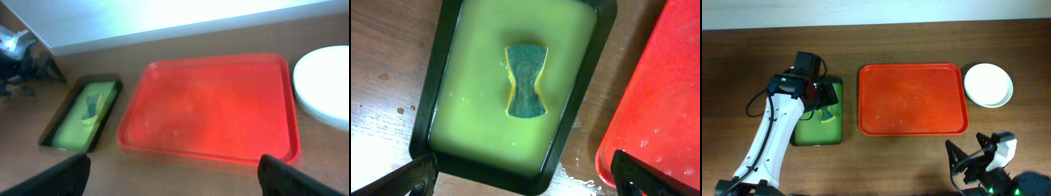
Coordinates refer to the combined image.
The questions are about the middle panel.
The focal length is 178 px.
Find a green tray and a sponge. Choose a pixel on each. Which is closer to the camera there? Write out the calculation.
Green tray: at (476, 109), depth ≈ 24.8 cm
Sponge: at (525, 80), depth ≈ 22.1 cm
Depths: 22.1 < 24.8
Closer: sponge
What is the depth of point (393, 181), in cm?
6.4
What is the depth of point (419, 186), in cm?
8.0
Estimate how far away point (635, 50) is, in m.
0.247
